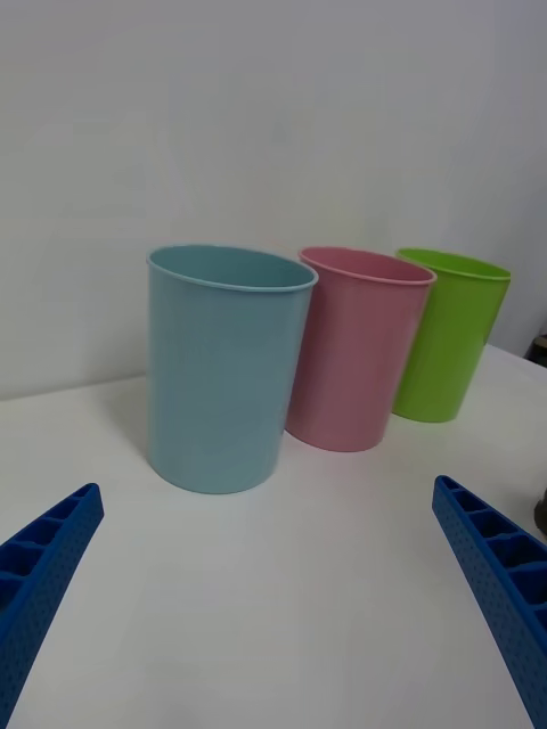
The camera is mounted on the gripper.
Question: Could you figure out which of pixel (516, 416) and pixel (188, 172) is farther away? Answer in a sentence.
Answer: Between pixel (188, 172) and pixel (516, 416), the one that lies farther from the camera is pixel (516, 416).

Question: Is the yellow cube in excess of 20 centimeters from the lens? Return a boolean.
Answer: I can't tell, because I don't see any yellow cube.

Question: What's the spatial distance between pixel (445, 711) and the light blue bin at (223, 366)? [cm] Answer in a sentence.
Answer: The distance separating pixel (445, 711) and the light blue bin at (223, 366) is roughly 29.2 centimeters.

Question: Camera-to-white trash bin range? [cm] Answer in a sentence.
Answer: There isn't a white trash bin in this view.

